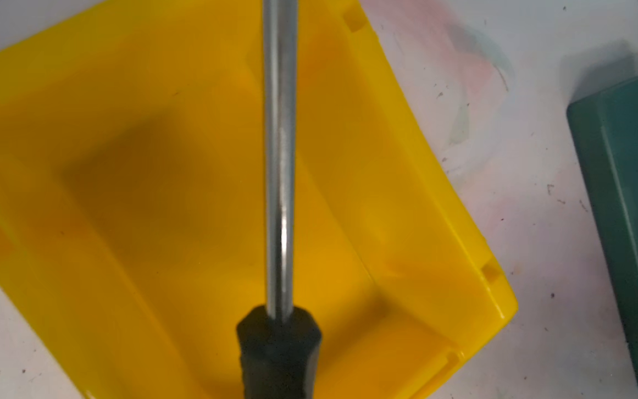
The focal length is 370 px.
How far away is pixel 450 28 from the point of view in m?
0.233

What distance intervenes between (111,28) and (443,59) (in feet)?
0.629

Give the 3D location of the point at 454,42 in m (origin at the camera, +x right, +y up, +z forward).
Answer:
(0.079, 0.087, 0.233)

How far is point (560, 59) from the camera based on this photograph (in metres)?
0.265

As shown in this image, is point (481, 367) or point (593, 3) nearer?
point (481, 367)

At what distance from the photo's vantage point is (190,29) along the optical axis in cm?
11.2

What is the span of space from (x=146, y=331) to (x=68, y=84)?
9.8 centimetres

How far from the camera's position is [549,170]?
0.842 ft

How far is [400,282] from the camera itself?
0.586 feet

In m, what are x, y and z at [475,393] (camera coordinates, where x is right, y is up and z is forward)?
(0.091, -0.108, 0.227)

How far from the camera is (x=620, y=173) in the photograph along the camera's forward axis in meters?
0.242

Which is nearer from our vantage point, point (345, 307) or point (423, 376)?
point (423, 376)

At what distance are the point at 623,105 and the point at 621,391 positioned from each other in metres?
0.179

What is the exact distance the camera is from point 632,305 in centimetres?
25.8

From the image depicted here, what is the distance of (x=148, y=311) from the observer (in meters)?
0.156

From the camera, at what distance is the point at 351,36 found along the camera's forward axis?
0.117 meters

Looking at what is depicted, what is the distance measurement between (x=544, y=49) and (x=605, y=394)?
219mm

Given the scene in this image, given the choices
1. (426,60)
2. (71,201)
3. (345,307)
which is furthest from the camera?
(426,60)

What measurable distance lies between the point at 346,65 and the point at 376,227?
0.226ft

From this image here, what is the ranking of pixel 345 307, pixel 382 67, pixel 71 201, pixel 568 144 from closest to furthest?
pixel 382 67 < pixel 71 201 < pixel 345 307 < pixel 568 144

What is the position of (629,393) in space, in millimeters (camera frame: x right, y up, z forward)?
(212, -125, 276)

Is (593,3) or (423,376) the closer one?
(423,376)

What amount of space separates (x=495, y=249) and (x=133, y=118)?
21.3cm
